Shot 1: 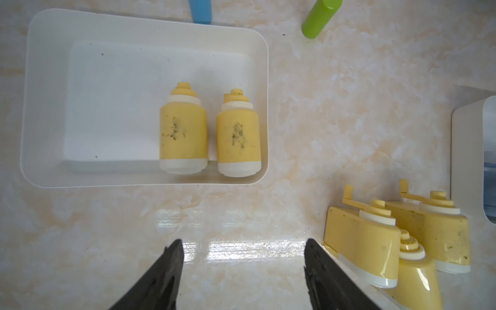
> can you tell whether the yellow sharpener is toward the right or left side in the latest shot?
right
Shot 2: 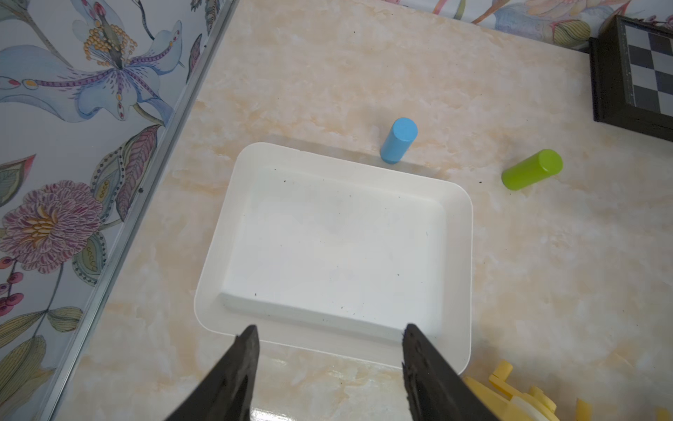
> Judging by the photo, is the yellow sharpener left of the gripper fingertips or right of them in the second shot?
right
